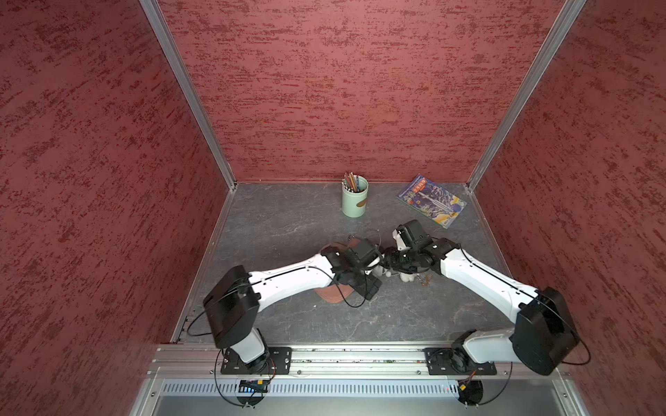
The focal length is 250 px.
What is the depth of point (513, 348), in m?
0.476
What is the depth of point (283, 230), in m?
1.057
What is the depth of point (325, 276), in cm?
54.4
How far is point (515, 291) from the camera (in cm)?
46.6
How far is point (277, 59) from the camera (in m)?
0.832
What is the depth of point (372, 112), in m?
0.978
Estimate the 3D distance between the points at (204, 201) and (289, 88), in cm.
57.2
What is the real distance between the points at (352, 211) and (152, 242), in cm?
71.2
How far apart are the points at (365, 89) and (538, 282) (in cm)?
90.3
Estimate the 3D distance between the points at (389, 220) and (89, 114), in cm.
97.7
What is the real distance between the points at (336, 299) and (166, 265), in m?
0.564
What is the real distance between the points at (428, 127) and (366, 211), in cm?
43.7
